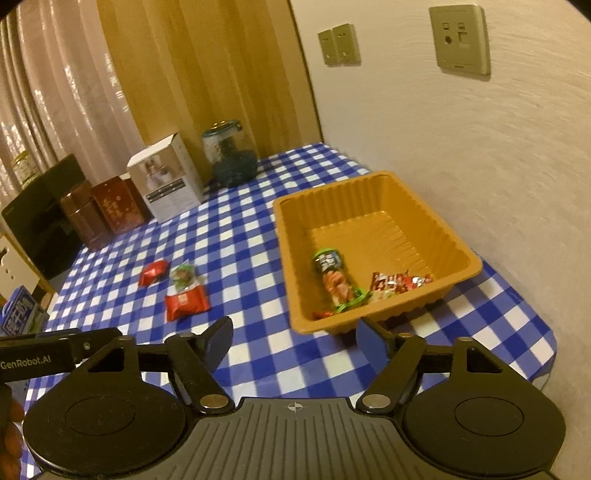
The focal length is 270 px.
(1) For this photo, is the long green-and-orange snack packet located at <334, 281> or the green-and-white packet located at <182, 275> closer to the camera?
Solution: the long green-and-orange snack packet
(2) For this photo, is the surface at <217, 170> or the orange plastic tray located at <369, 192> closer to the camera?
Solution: the orange plastic tray located at <369, 192>
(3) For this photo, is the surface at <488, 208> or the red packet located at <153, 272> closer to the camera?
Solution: the surface at <488, 208>
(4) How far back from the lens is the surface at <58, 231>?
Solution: 85.6 cm
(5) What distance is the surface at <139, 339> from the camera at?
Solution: 38.0 cm
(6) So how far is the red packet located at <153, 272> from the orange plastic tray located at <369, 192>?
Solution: 42.3 cm
